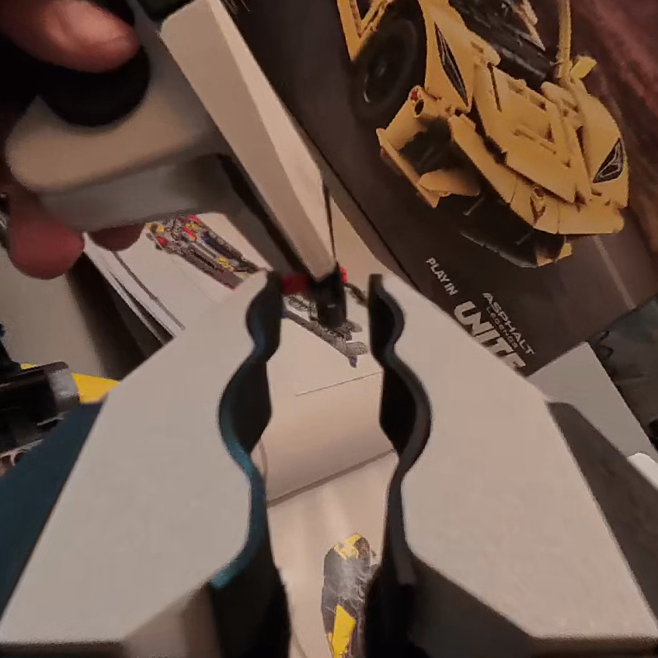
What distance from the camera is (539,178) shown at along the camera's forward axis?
1.226 ft

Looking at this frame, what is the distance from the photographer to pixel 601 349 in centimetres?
269.8

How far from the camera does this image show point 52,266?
16.1cm

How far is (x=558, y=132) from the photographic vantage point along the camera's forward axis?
0.364 metres
